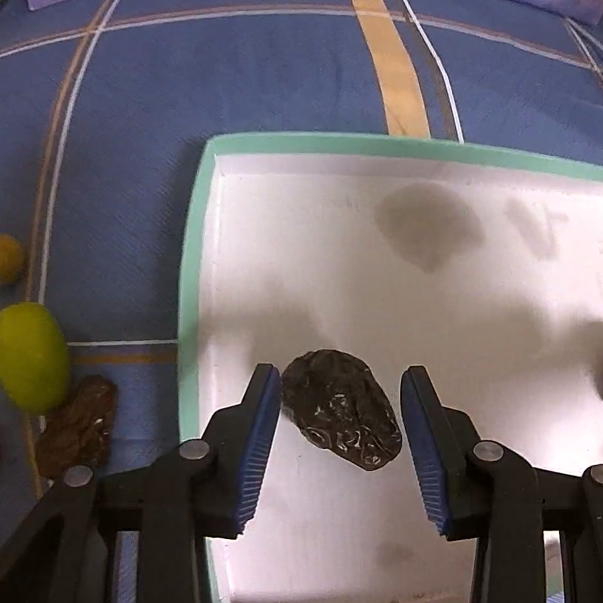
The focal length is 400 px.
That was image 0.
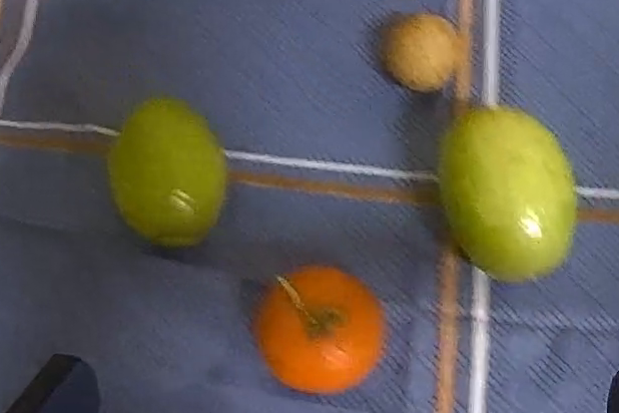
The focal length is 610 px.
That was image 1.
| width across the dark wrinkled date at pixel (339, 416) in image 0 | 4 cm |
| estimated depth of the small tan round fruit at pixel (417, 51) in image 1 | 20 cm |
